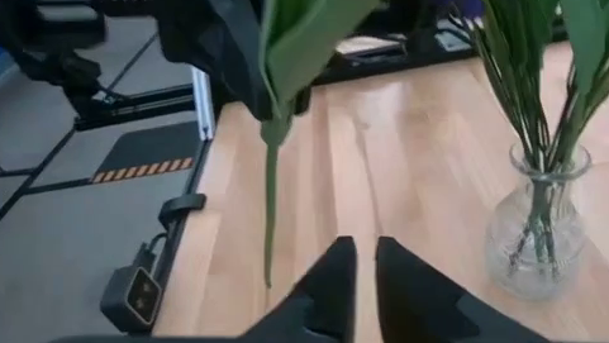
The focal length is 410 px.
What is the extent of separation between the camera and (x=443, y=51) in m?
0.680

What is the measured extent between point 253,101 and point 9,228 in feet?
7.959

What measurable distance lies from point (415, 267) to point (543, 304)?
1.012 ft

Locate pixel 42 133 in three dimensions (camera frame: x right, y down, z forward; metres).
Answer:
(-1.794, -0.259, 2.909)

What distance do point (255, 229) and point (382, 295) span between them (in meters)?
0.386

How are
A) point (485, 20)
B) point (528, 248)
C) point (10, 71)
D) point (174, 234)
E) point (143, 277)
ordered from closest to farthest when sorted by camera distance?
point (485, 20), point (528, 248), point (143, 277), point (174, 234), point (10, 71)

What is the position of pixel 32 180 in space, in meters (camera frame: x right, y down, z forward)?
(-1.540, 0.052, 2.402)

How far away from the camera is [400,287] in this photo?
7.7cm

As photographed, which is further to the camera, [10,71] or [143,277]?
[10,71]

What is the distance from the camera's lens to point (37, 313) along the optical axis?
1572 mm

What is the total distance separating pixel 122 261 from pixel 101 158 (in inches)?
37.97

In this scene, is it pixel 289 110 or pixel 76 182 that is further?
pixel 76 182

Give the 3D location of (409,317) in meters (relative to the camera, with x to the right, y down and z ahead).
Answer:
(0.019, 0.026, 0.072)

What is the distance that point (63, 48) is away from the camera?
0.567 ft

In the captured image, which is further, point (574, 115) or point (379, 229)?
point (379, 229)

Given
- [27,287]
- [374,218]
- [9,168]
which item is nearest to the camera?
[374,218]

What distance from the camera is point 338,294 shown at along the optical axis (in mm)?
71

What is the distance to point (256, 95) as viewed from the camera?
12.2cm

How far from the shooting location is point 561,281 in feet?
1.036

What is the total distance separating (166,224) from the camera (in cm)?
51.0

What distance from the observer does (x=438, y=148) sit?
51.1cm

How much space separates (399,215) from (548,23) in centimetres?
25.2

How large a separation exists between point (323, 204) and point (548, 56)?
1.504 ft
